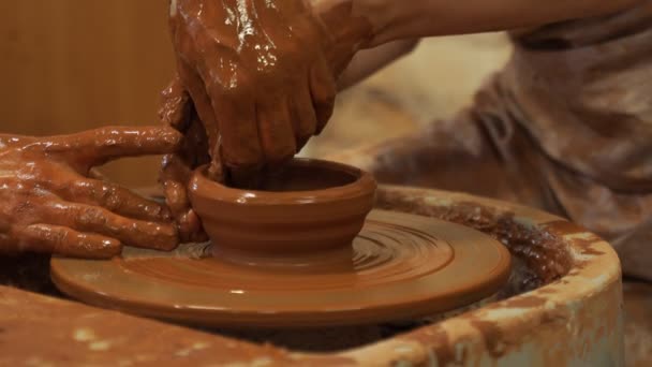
Euclidean the terracotta bowl at pixel <286, 208>–the pot rim at pixel <286, 196>: 0.8 cm
the pot rim max extent: 12.4 cm
